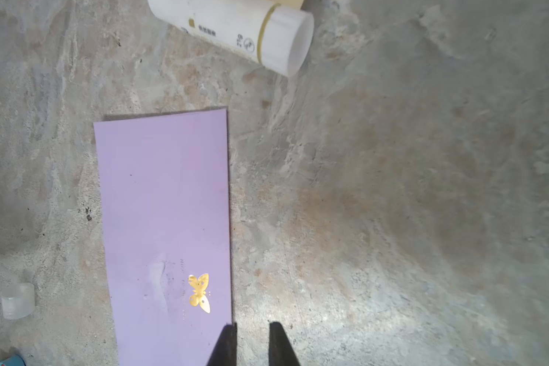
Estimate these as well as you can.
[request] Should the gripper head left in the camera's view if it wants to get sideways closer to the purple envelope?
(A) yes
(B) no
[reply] A
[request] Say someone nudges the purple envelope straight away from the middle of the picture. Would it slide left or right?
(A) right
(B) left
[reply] B
